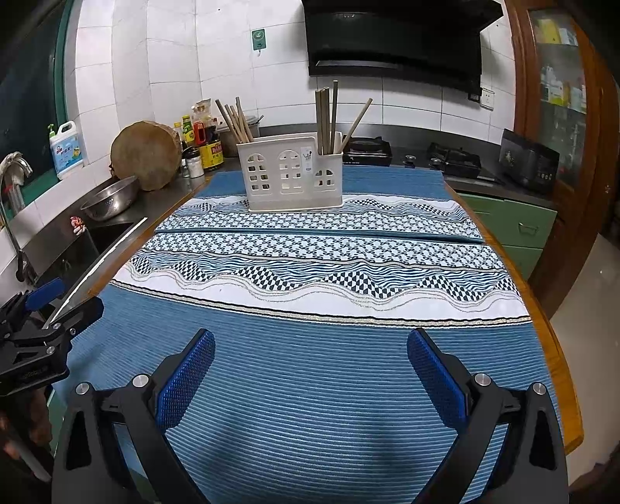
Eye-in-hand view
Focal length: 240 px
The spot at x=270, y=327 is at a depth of 253 mm.
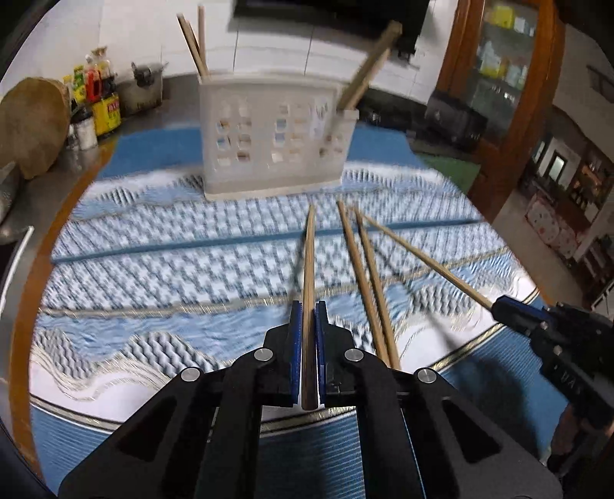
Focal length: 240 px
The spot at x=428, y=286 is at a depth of 229 mm.
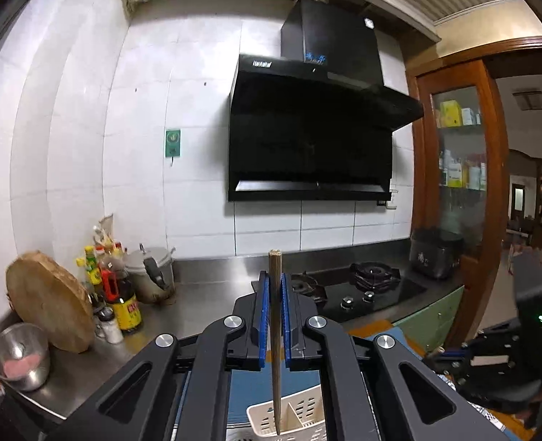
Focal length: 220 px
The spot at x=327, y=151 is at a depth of 994 mm.
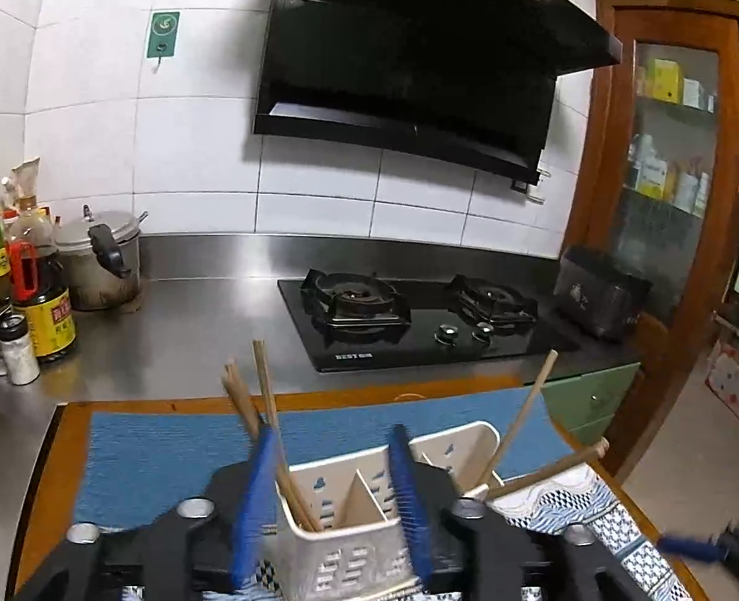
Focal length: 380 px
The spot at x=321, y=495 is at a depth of 261 mm.
